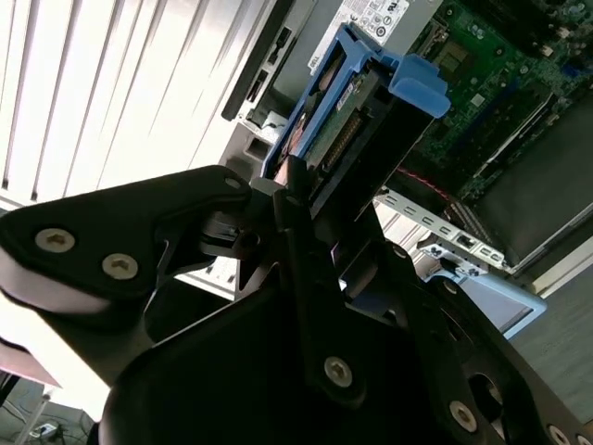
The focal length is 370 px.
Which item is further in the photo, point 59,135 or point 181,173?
point 59,135

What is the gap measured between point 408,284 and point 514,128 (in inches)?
14.34

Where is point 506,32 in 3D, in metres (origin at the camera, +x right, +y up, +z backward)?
(0.227, 0.202, -0.391)

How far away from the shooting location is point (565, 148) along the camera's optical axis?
0.416 metres

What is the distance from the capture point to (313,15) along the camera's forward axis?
26.2cm

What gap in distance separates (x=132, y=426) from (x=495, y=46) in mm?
479

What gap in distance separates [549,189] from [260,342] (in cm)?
44.6

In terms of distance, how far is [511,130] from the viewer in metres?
0.386

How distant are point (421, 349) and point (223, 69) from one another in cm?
42.5

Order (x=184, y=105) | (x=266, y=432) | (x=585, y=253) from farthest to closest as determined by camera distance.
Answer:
(x=585, y=253), (x=184, y=105), (x=266, y=432)

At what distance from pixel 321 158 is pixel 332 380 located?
0.096m

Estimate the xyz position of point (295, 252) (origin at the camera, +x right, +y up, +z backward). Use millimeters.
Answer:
(0, -8, -91)

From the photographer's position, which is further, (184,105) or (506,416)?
(184,105)

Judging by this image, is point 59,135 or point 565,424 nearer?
point 565,424

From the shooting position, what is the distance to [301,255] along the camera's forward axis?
3.59 inches

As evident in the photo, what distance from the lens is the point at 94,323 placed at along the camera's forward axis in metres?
0.067

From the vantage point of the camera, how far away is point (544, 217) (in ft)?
1.287

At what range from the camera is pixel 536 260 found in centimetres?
37.6

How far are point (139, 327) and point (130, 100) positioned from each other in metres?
0.455

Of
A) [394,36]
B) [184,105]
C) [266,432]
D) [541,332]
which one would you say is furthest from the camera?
[541,332]

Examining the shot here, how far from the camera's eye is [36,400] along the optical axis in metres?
2.218

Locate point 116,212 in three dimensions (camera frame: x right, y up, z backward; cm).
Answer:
(-4.0, 0.2, -8.1)

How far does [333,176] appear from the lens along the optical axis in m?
0.135
